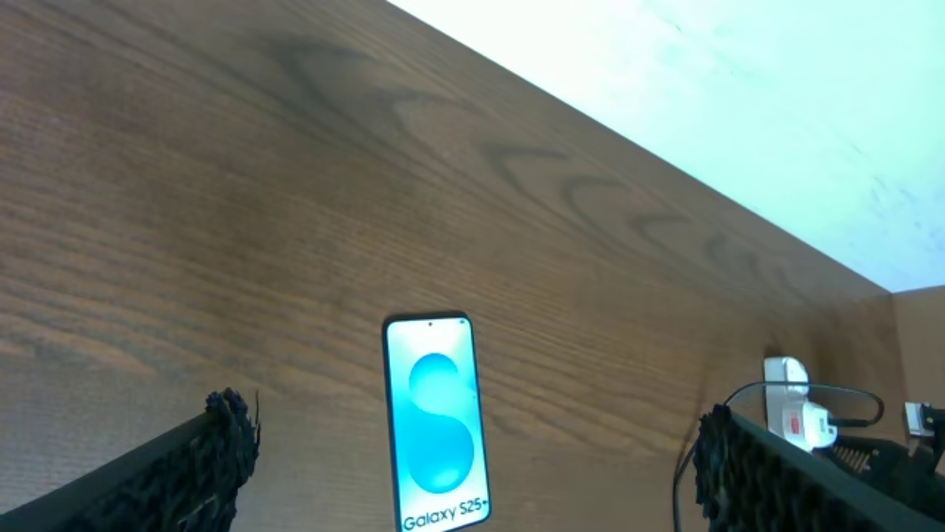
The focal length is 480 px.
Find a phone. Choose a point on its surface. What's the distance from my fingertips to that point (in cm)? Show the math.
Where the fingertips would meet: pixel (471, 436), depth ≈ 9.5 cm
Phone: pixel (434, 405), depth ≈ 36.5 cm
Forward = object depth − fingertip depth = 36.5 − 9.5 = 27.0 cm
Right of the fingertips ≈ -3.1 cm
Down from the fingertips ≈ 7.2 cm
Straight-line distance = √(forward² + right² + down²) = √(27.0² + (-3.1)² + 7.2²) = 28.1 cm
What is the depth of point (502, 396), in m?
0.41
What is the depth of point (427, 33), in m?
0.45
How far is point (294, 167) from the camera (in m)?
0.36
